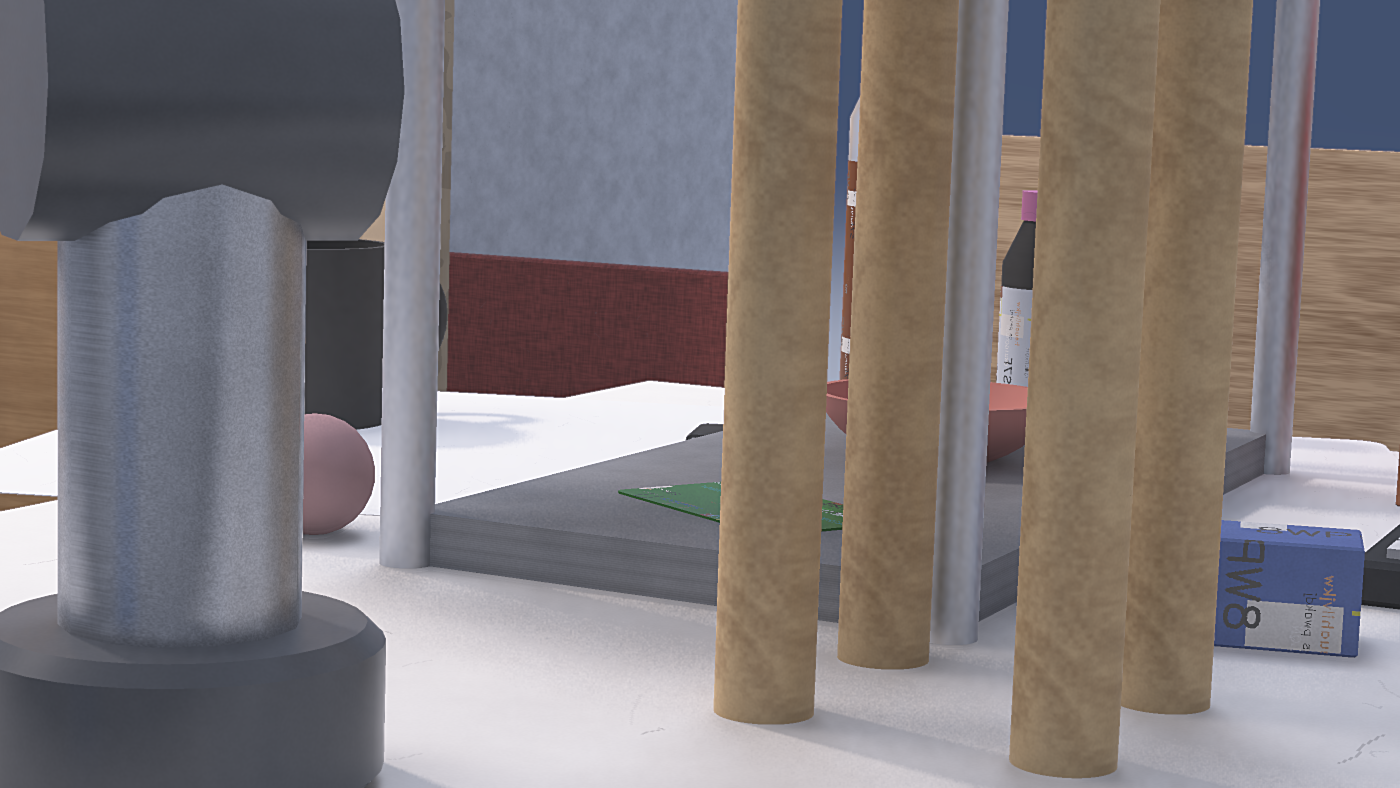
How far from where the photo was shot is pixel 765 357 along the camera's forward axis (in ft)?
1.903

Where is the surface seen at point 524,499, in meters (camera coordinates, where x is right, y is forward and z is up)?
(-0.057, 0.793, -0.034)

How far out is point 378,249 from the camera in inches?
41.25

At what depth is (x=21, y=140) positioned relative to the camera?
1.594 ft

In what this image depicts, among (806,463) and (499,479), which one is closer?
(806,463)

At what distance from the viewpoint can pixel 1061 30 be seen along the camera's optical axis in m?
0.537

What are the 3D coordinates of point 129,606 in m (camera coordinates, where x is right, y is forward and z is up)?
(-0.116, 0.500, -0.043)

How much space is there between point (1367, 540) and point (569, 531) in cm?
30.0

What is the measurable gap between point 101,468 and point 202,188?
6.1 centimetres

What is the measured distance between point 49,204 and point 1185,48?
0.273 meters

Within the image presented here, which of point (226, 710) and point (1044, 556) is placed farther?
point (1044, 556)

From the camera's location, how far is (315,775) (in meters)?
0.500

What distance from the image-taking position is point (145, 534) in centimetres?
49.7

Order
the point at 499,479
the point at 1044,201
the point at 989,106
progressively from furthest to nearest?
1. the point at 499,479
2. the point at 989,106
3. the point at 1044,201

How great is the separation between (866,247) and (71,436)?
0.739ft

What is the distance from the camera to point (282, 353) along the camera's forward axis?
0.507m

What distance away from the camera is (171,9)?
477 millimetres

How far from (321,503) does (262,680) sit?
30.6 centimetres

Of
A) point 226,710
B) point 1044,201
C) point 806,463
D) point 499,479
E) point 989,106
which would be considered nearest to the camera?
point 226,710

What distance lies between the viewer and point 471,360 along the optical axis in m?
4.394

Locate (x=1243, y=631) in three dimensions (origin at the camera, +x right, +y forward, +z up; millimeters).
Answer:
(152, 688, -66)
